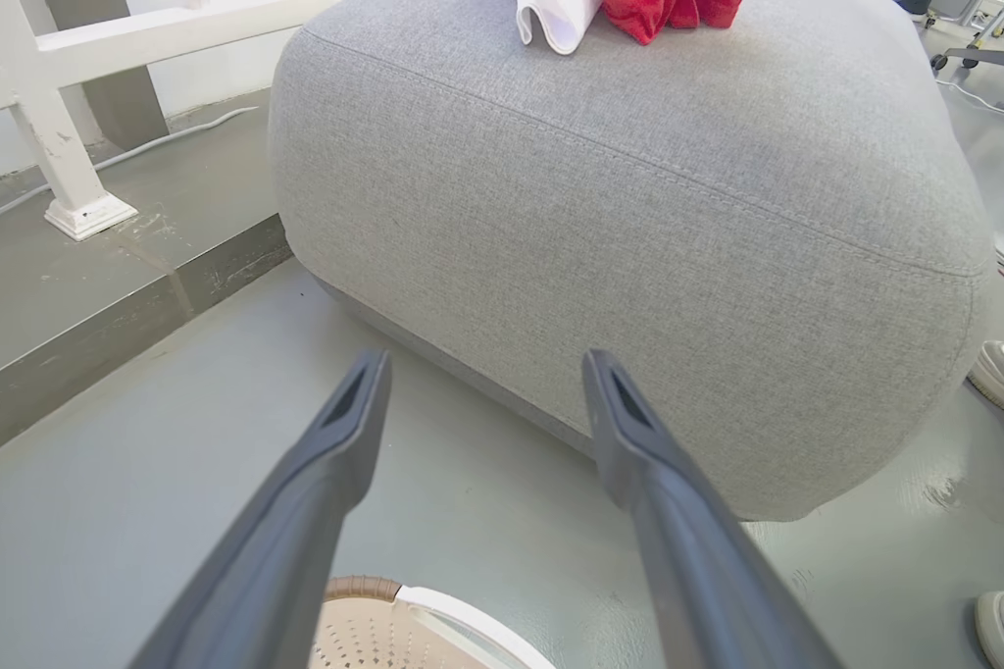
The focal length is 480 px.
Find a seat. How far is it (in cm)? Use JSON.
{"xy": [628, 195], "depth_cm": 27.6}
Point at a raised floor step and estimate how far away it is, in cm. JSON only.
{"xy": [38, 383], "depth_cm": 43.1}
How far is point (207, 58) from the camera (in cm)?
76.4
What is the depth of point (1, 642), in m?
0.326
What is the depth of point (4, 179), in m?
0.594
